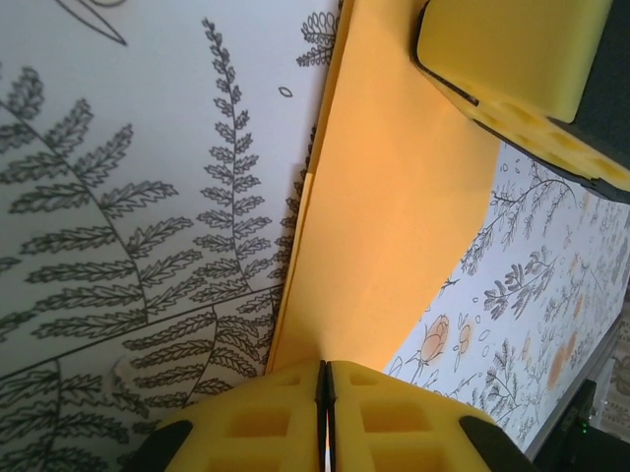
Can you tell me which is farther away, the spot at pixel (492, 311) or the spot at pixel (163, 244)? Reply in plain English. The spot at pixel (492, 311) is further.
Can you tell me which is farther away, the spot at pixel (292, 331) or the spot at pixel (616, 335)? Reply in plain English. The spot at pixel (616, 335) is further.
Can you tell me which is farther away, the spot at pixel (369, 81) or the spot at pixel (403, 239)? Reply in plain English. The spot at pixel (403, 239) is further.
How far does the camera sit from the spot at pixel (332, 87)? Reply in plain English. The depth is 7.9 centimetres.
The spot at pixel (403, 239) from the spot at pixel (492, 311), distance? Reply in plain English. It comes to 9.4 centimetres.
